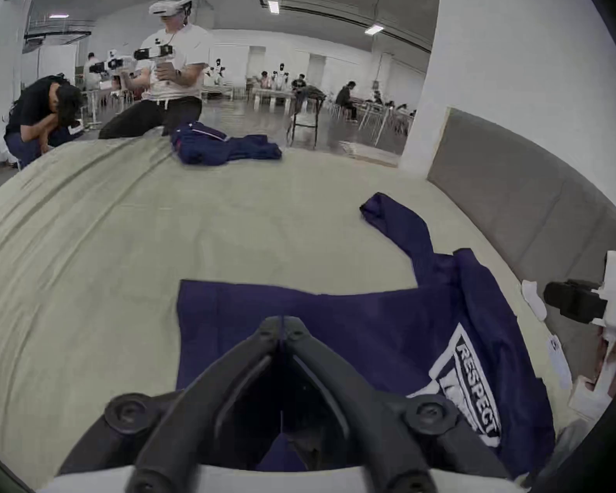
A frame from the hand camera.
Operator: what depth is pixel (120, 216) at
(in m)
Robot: 0.325 meters
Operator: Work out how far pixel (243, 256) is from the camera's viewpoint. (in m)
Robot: 0.337 meters
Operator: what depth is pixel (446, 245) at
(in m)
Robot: 0.518 meters
